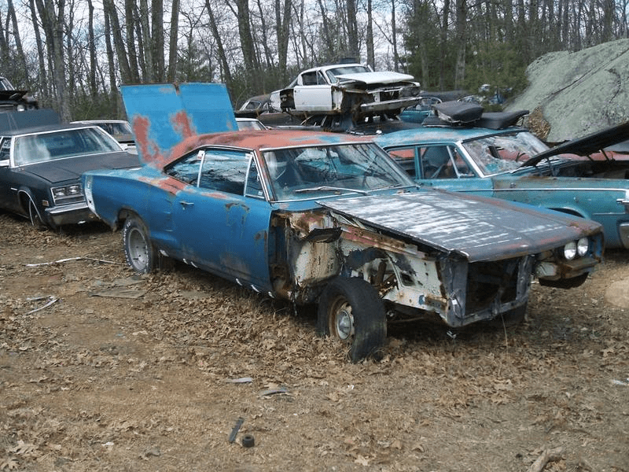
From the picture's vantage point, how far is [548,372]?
15.4 feet

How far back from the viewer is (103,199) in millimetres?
7938

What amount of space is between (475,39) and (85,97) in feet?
56.0

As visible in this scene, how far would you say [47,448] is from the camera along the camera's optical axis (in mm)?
3744

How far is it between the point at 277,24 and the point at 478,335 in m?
31.2

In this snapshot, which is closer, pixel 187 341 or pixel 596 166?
pixel 187 341

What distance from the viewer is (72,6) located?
3622 cm

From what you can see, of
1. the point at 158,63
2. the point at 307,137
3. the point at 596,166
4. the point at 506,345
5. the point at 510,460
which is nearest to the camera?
the point at 510,460

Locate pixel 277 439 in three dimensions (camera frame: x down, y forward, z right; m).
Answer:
(1.14, 3.90, -0.21)

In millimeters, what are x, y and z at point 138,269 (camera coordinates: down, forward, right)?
(372, 7727, -1954)

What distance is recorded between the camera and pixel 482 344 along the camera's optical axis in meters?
5.23

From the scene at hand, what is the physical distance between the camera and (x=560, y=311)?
6078 mm

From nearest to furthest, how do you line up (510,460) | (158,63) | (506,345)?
1. (510,460)
2. (506,345)
3. (158,63)

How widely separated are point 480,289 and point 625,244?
2.65 meters

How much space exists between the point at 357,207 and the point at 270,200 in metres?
0.81

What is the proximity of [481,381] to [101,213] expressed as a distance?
16.9 feet

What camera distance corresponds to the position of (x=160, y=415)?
13.7 ft

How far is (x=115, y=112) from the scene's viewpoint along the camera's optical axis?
28656 mm

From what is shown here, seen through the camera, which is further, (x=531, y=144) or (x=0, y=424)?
(x=531, y=144)

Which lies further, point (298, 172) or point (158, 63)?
point (158, 63)

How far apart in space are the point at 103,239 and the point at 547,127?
11.4m

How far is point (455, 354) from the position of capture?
502 cm

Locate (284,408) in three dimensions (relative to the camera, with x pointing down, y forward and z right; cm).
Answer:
(107, 430, -19)
